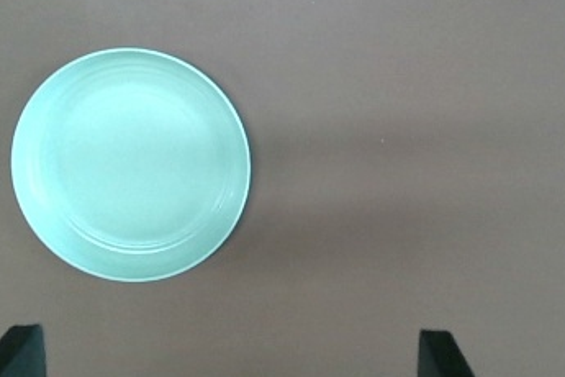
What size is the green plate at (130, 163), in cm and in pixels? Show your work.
Actual span ≈ 19.9 cm
Edge pixels: (12, 164), (251, 164)
Span in pixels = 251 - 12 = 239 px
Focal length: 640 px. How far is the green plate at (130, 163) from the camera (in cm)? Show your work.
Depth = focal length × actual span / span in pixels = 640 × 19.9 / 239 = 53.3 cm
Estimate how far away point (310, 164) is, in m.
0.550
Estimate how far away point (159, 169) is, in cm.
54.7
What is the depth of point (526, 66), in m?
0.541
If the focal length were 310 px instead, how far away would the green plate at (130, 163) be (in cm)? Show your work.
Depth = focal length × actual span / span in pixels = 310 × 19.9 / 239 = 25.8 cm
